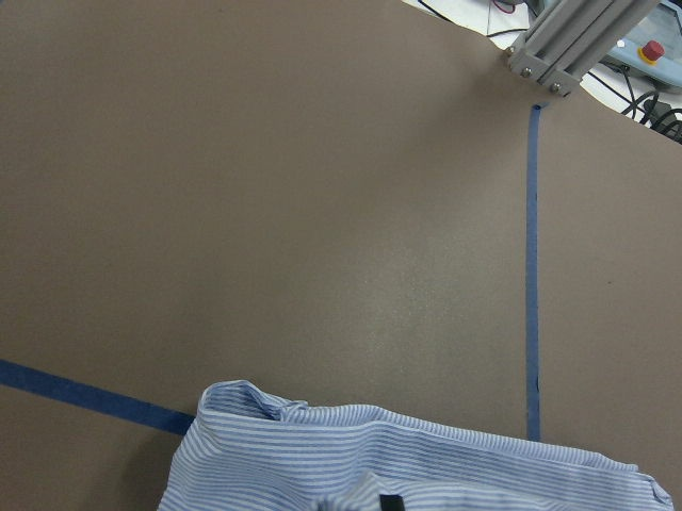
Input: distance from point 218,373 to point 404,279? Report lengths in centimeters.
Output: 13.1 centimeters
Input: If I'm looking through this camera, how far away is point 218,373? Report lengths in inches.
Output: 10.0 inches
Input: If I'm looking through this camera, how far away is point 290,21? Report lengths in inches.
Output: 15.3 inches
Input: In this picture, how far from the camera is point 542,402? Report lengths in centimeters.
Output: 31.6 centimeters
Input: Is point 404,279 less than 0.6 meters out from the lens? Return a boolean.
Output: true
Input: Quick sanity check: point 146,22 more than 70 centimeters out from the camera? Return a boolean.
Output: false
